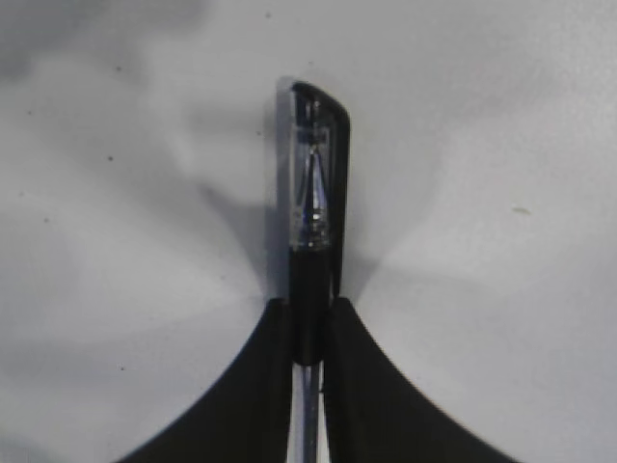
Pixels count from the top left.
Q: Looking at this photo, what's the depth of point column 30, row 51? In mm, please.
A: 106 mm
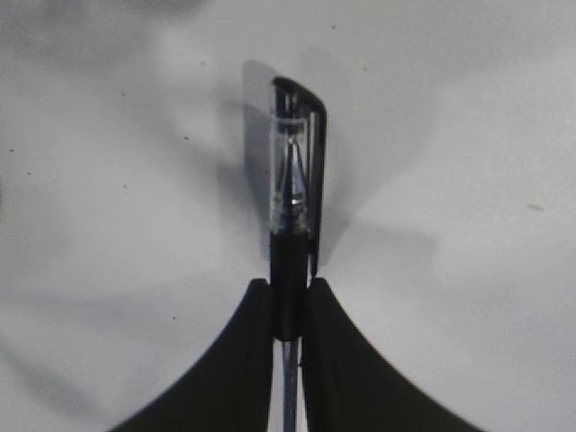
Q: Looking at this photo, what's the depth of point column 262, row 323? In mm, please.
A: 92 mm
